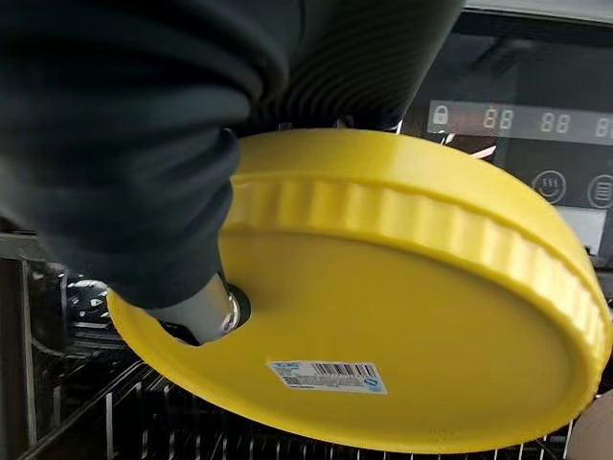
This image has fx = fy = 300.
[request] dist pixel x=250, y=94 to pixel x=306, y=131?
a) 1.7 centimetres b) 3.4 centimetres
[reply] b) 3.4 centimetres
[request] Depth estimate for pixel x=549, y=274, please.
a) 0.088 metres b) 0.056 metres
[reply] a) 0.088 metres
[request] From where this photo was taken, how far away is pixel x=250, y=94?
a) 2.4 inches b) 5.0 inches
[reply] a) 2.4 inches
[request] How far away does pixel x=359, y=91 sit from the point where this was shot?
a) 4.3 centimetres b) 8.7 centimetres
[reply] b) 8.7 centimetres
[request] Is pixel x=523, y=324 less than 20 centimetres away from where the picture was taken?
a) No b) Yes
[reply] b) Yes
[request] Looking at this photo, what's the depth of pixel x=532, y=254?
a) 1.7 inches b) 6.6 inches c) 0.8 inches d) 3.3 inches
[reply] d) 3.3 inches
